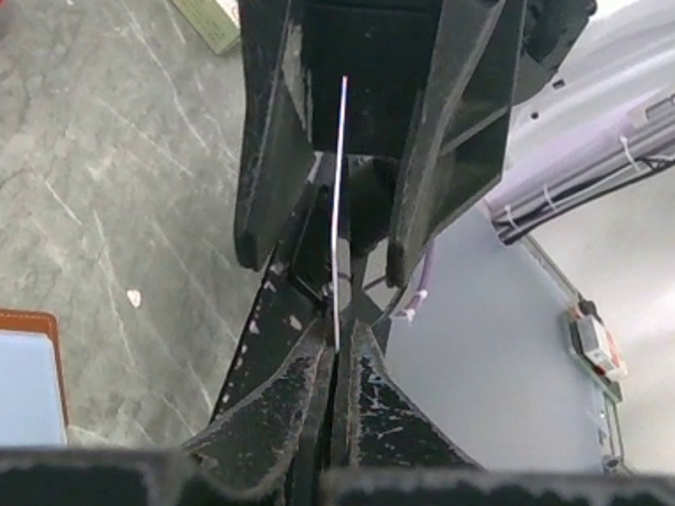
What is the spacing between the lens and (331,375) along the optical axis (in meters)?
0.11

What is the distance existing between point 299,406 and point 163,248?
35.3 cm

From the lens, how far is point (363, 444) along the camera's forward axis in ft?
0.26

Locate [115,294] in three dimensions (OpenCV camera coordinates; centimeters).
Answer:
(-12.3, 2.3, 39.0)

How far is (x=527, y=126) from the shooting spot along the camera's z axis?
0.47 m

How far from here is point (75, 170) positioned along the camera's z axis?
40.7 cm

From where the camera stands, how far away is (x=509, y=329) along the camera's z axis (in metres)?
0.78

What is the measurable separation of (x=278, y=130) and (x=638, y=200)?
97.2 centimetres

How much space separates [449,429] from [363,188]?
22.1 centimetres

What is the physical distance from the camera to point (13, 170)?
0.38 meters

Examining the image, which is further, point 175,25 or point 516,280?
point 516,280

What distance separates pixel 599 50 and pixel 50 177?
1.119 feet

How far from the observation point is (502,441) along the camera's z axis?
64.9 cm

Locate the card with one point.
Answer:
(336, 230)

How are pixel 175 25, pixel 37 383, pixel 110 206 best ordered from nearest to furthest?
pixel 37 383 → pixel 110 206 → pixel 175 25

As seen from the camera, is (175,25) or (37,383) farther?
(175,25)

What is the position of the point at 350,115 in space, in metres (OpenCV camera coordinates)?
(0.005, -0.046, 0.231)

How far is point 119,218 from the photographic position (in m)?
0.42
